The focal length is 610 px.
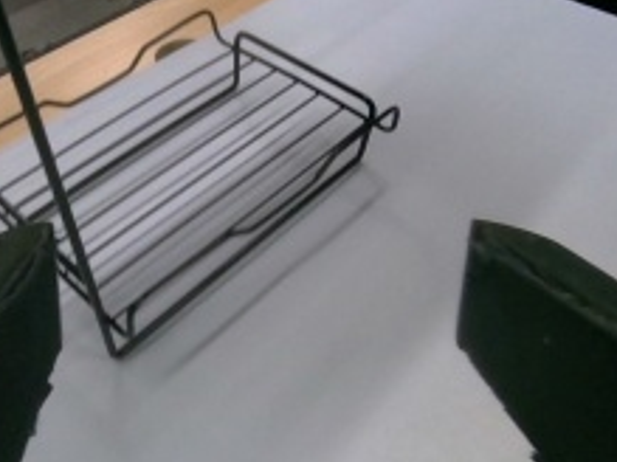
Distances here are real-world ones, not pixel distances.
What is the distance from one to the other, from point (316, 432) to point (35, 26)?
1.579 metres

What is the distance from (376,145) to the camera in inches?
15.94

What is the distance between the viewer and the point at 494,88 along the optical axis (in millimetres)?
455

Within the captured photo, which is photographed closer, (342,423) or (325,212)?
(342,423)

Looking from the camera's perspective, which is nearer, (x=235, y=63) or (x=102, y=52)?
(x=235, y=63)

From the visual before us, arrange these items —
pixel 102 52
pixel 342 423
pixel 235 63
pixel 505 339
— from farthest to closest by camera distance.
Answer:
pixel 102 52 > pixel 235 63 > pixel 342 423 > pixel 505 339

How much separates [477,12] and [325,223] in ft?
0.887

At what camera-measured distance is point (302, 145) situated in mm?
399

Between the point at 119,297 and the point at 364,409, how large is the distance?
0.435ft

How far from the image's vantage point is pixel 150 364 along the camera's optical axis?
0.938 feet

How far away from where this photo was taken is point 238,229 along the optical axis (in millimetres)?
347

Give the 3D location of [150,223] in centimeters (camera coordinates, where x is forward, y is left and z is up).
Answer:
(34.2, 9.1, 0.4)

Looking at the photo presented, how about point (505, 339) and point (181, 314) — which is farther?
point (181, 314)

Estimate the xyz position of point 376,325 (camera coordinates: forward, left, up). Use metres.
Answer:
(0.316, -0.032, -0.047)

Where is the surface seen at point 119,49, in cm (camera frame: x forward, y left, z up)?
(48.2, 15.5, 15.0)

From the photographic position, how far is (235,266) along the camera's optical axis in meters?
0.330

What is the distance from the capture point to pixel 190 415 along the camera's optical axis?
272 mm

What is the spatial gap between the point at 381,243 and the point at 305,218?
44mm

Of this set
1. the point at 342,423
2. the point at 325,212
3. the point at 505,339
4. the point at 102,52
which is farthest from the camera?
the point at 102,52

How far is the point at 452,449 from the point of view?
279mm

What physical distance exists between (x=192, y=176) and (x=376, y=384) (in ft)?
0.541

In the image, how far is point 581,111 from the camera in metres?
0.445

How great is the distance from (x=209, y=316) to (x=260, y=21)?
28.2 centimetres
